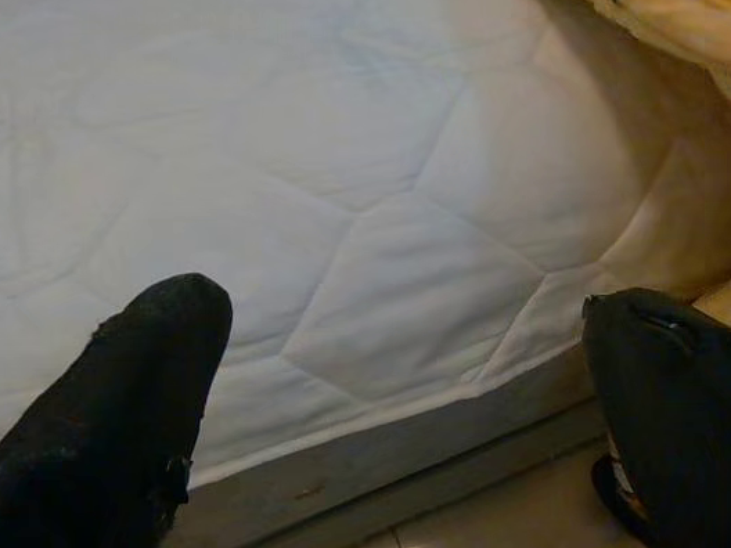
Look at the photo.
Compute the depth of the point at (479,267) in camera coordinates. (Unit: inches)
Maybe 11.9 in.
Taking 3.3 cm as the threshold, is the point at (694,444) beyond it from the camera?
yes
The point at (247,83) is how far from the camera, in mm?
Roughly 338 mm from the viewpoint.
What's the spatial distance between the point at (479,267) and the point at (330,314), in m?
It's about 0.084 m.
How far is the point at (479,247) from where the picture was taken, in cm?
30.1 cm from the camera.
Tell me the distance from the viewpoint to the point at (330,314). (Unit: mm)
Estimated at 296 mm.
